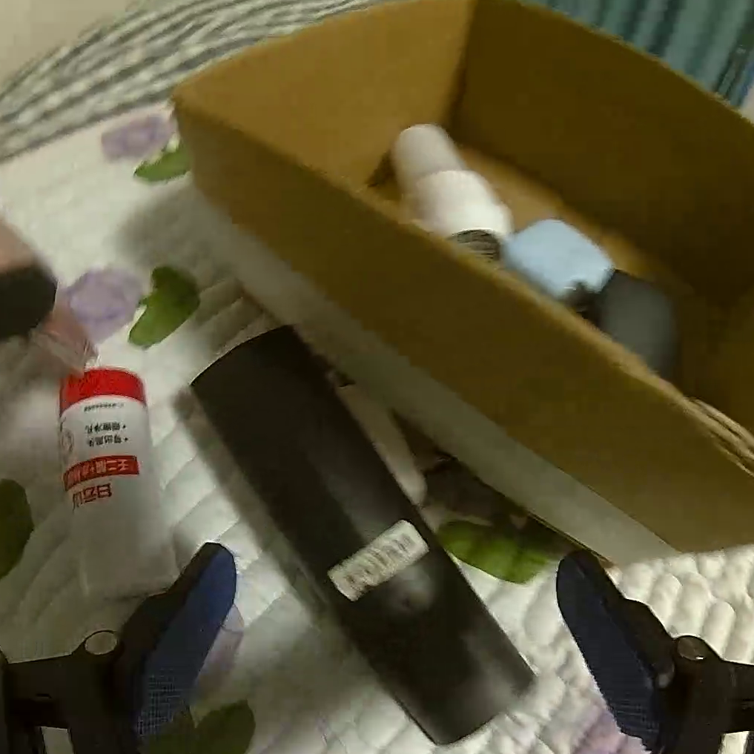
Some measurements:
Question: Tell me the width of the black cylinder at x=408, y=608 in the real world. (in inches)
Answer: My estimate is 1.5 inches.

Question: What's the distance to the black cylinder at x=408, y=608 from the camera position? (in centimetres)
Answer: About 12.5 centimetres.

